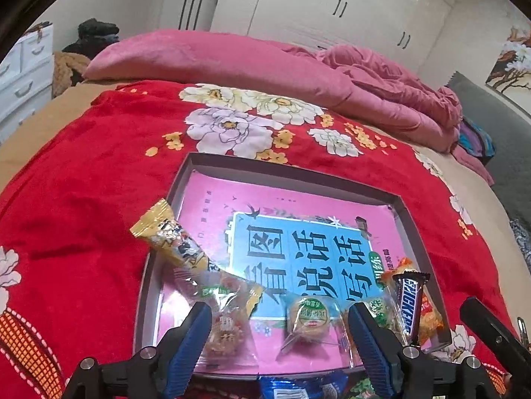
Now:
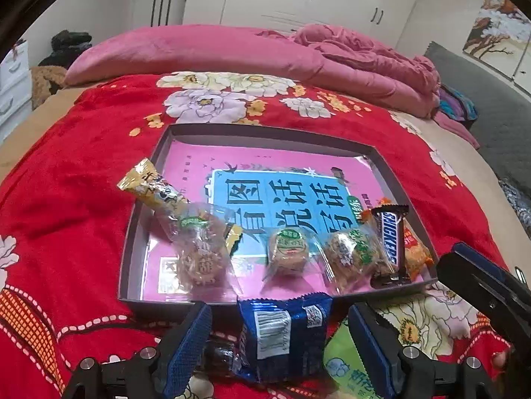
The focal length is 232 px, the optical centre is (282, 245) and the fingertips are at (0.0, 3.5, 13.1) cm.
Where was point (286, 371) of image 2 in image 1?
out of view
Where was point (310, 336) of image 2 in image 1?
out of view
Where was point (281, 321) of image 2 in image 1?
out of view
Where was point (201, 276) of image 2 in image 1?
[221, 348]
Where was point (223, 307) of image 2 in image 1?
[242, 380]
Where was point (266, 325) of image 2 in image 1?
out of view
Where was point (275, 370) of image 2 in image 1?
out of view
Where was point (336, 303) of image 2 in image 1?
[351, 378]
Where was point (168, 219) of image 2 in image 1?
[187, 281]
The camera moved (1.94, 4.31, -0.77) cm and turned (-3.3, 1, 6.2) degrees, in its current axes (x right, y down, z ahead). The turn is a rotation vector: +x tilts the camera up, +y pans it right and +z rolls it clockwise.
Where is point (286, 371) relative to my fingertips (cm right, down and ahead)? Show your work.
Match in image 1: out of view, so can't triangulate
Depth ≈ 14.0 cm
Right of the camera ≈ 0.3 cm
Down from the camera ≈ 8.5 cm
Offset = (right, down, depth) − fingertips = (0.3, 8.5, 14.0) − (0.0, 3.5, 13.1) = (0.3, 5.0, 0.9) cm
Would closing now pinch that exact spot? no
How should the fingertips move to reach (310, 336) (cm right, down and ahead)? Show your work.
Match in image 1: out of view, so can't triangulate
Depth ≈ 14.2 cm
Right of the camera ≈ 1.8 cm
Down from the camera ≈ 5.9 cm
Offset = (right, down, depth) − fingertips = (1.8, 5.9, 14.2) − (0.0, 3.5, 13.1) = (1.8, 2.4, 1.1) cm
Would closing now pinch that exact spot? no
